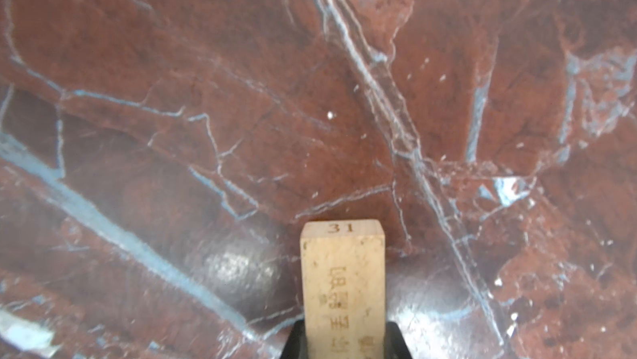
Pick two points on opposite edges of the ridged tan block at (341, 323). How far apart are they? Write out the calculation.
Actual size ~ 2.4 cm
Opposite edges: (305, 323), (385, 323)
Size in the image = 385 - 305 = 80 px
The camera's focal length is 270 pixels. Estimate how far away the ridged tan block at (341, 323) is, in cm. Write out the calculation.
Depth = focal length * actual size / size in the image = 270 * 2.4 / 80 = 8.1 cm
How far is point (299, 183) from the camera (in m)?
0.092
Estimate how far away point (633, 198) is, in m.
0.097
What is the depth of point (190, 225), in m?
0.093
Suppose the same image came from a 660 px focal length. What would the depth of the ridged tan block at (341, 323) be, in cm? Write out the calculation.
Depth = focal length * actual size / size in the image = 660 * 2.4 / 80 = 19.8 cm
